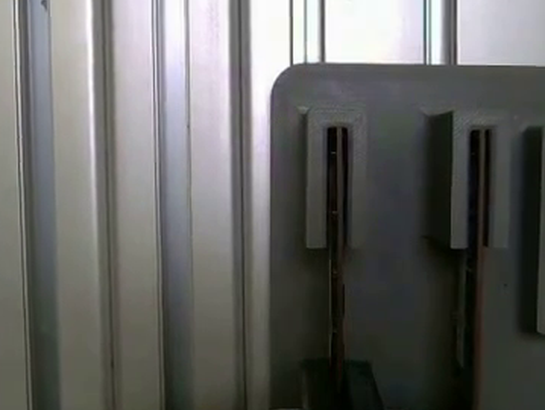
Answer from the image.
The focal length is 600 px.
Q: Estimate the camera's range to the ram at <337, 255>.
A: 16.3 centimeters from the camera.
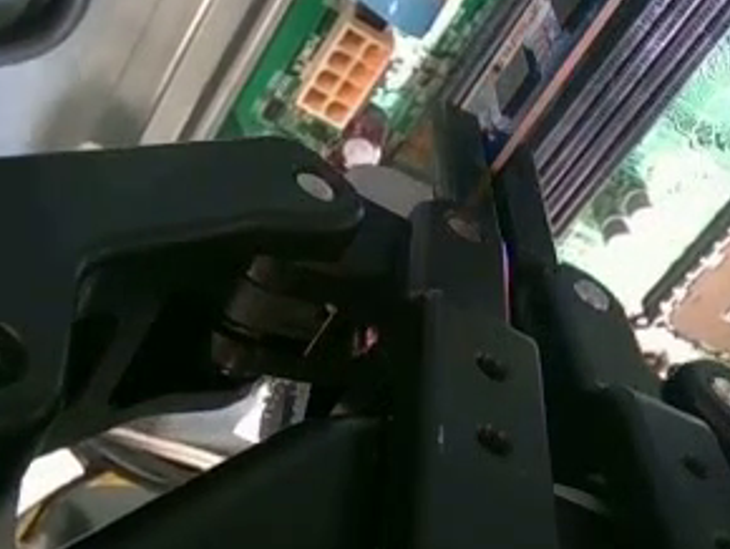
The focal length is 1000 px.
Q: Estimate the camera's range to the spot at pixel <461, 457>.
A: 8.0 centimeters from the camera.
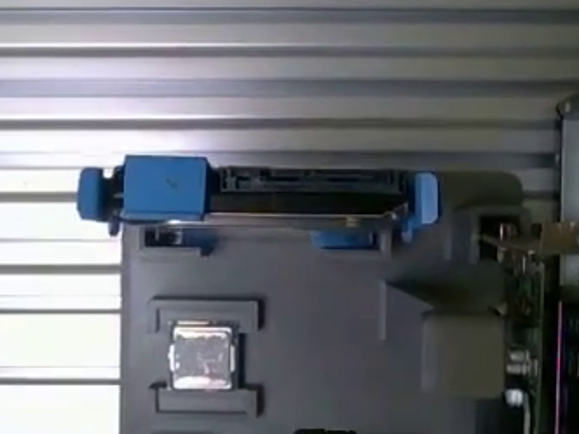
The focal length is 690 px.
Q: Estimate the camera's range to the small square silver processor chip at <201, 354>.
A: 35.6 centimeters from the camera.
